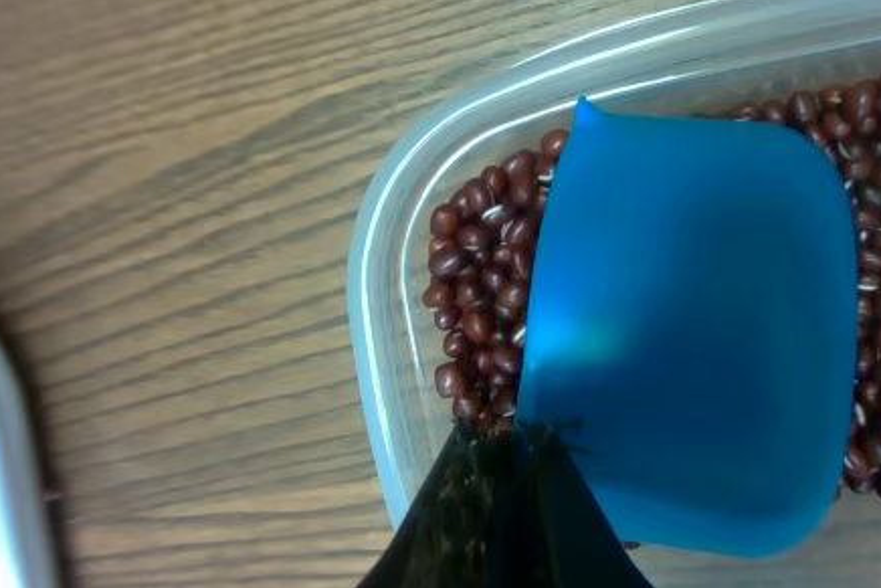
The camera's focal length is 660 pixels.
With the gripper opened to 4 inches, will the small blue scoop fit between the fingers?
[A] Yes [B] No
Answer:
A
